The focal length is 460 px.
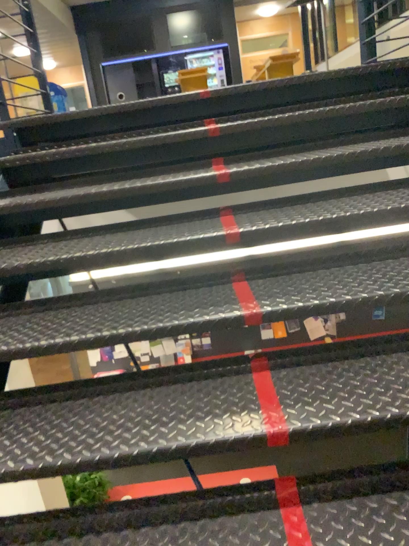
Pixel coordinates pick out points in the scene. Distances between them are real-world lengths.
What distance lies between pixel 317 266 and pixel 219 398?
59cm

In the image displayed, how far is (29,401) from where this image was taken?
129 centimetres

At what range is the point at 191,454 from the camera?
40.6 inches

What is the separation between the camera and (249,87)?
94.6 inches

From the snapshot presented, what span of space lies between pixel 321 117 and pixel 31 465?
1.83 meters

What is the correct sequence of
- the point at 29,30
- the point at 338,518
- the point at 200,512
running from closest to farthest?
the point at 338,518 → the point at 200,512 → the point at 29,30

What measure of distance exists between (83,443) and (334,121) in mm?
1726

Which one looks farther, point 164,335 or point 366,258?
point 366,258

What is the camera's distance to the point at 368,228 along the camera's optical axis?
1.54 meters

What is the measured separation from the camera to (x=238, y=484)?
3.55 feet

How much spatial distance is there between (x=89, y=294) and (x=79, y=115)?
3.72 feet

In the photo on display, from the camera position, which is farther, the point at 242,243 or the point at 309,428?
the point at 242,243

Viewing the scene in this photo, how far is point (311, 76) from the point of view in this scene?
2.24 meters

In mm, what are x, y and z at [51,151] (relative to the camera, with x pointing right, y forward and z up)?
(-681, 2037, 516)

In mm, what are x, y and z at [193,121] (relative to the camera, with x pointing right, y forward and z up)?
(-47, 2205, 703)

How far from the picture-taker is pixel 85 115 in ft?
7.54

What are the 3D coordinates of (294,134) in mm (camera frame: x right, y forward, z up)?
(405, 2039, 593)

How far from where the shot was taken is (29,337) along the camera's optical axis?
134cm

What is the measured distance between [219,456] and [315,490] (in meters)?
0.23

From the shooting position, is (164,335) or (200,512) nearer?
(200,512)

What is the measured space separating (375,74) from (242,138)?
2.44ft

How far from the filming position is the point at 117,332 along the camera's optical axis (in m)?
1.28

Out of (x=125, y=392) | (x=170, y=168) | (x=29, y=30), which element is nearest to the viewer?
(x=125, y=392)
